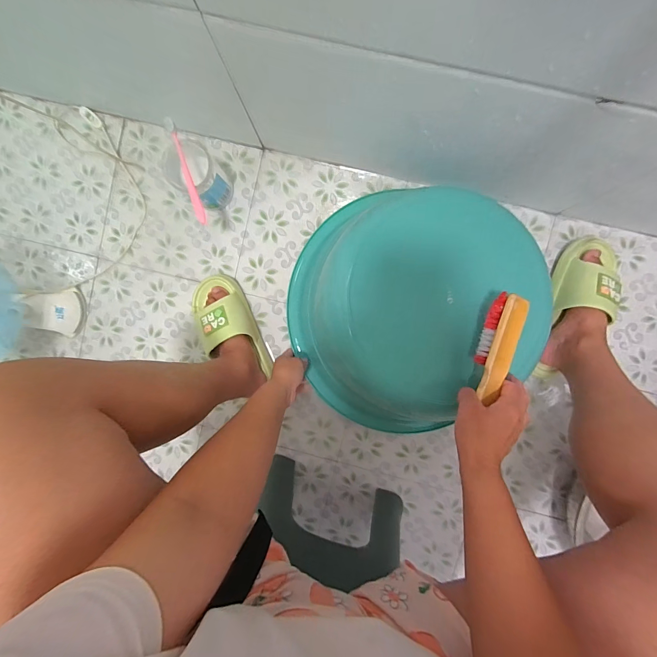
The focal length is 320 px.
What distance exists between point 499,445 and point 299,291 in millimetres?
386

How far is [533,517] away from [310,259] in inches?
27.65

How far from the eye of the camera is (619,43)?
0.954ft

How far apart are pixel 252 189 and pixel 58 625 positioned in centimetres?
66.5

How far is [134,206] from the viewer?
2.223ft

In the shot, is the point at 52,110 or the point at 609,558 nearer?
the point at 609,558

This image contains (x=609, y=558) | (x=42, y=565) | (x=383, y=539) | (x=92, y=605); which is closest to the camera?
(x=92, y=605)

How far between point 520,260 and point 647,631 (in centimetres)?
39.7

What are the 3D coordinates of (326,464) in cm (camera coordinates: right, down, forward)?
(-0.4, 29.3, 69.5)

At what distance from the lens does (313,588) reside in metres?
0.36

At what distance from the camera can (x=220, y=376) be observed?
496 millimetres

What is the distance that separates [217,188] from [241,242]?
0.11 metres

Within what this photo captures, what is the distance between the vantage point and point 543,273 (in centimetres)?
46.9

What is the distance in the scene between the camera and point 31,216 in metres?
0.69

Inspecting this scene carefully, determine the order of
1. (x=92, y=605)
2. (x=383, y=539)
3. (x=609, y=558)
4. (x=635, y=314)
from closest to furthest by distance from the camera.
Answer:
(x=92, y=605) → (x=609, y=558) → (x=383, y=539) → (x=635, y=314)

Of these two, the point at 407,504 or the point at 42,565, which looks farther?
the point at 407,504

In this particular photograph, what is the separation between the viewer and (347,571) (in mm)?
525

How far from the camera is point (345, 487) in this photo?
0.69m

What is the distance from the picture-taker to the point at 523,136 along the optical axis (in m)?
0.45

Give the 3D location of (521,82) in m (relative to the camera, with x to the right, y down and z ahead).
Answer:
(0.211, -0.269, 0.352)

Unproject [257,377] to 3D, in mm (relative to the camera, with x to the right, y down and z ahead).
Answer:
(-136, 94, 612)

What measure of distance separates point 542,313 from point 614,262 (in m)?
0.31

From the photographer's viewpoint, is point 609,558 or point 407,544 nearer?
point 609,558
